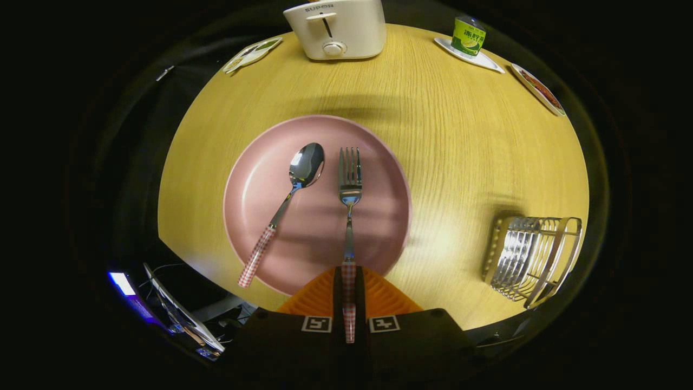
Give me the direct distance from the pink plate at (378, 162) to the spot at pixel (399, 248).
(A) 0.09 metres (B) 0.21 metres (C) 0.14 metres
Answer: (A) 0.09 metres
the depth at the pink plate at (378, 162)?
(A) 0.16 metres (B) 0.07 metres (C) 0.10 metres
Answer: (A) 0.16 metres
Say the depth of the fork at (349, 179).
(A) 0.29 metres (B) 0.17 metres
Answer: (B) 0.17 metres
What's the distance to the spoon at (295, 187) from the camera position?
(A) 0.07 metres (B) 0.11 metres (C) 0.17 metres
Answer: (C) 0.17 metres
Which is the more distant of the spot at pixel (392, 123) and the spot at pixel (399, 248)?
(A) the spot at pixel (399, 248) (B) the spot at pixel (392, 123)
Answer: (B) the spot at pixel (392, 123)
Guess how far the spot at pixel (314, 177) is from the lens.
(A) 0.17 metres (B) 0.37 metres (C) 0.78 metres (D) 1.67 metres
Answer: (A) 0.17 metres
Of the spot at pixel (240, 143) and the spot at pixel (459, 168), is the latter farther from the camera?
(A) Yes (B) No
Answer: (B) No
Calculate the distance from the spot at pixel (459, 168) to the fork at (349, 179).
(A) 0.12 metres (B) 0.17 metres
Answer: (A) 0.12 metres
